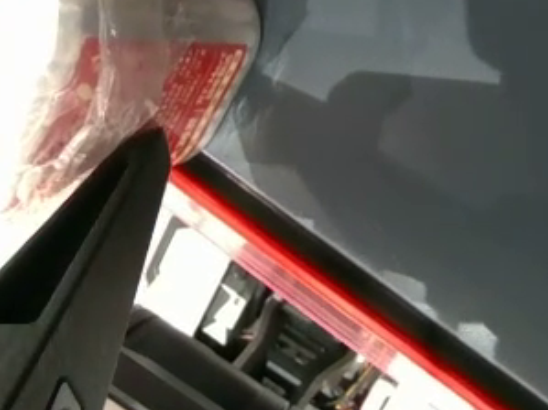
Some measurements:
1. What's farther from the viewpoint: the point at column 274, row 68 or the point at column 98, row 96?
point at column 274, row 68
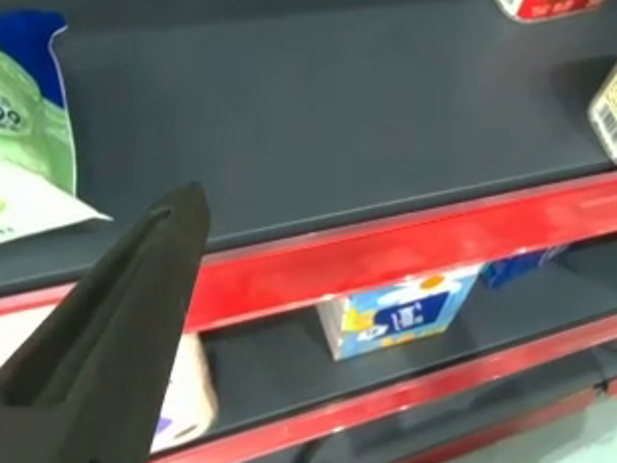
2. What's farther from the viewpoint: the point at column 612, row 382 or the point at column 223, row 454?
point at column 612, row 382
